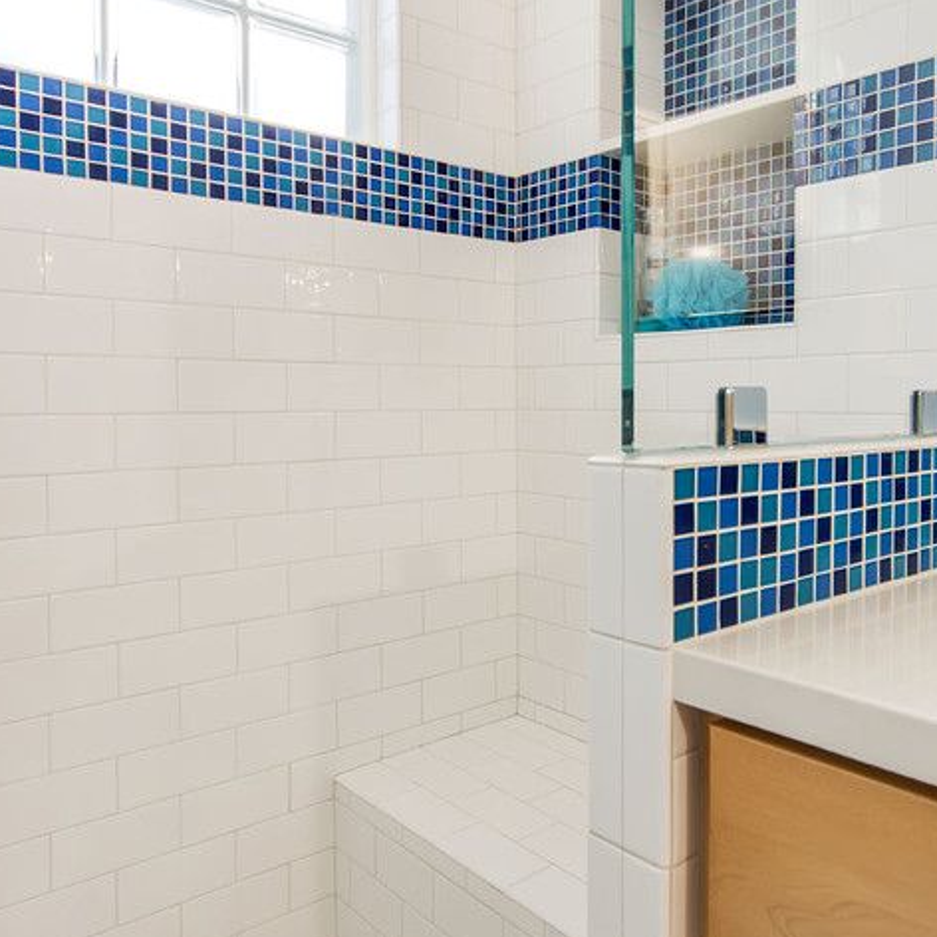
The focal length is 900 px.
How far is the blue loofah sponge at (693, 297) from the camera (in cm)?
94.2
